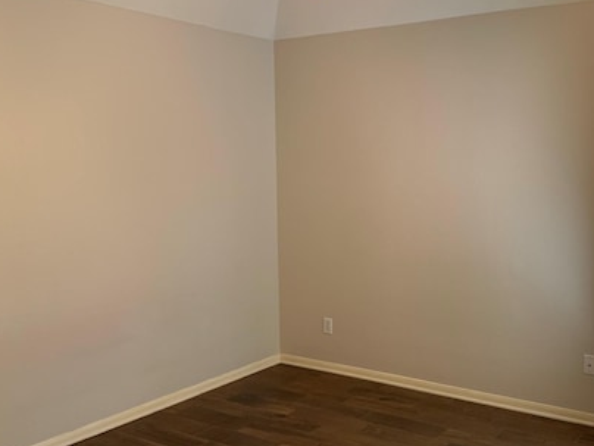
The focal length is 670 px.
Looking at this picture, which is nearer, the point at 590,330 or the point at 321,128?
the point at 590,330

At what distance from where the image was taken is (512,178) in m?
3.83

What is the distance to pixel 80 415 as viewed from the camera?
12.0 ft

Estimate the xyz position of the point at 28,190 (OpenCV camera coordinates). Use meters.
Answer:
(-1.32, -0.16, 3.39)

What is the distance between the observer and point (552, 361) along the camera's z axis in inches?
149

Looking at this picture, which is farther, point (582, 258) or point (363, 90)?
point (363, 90)

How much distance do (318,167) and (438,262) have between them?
3.58 feet

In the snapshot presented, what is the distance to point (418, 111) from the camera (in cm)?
415

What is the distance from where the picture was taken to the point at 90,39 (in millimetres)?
3620

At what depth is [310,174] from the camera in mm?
4689

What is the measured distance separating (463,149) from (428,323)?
112 centimetres

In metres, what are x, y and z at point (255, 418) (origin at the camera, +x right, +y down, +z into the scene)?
(-0.24, 1.14, 3.89)

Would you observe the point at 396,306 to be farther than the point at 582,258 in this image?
Yes

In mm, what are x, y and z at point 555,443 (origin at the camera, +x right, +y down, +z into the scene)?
(1353, 1156, 3416)

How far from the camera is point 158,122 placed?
401cm

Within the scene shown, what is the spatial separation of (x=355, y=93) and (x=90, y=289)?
81.0 inches

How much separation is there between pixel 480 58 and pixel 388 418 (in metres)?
2.16

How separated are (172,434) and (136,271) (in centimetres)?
95

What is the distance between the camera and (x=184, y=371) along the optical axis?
4.26 meters

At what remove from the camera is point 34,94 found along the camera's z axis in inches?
133

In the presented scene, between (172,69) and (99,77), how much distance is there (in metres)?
0.52
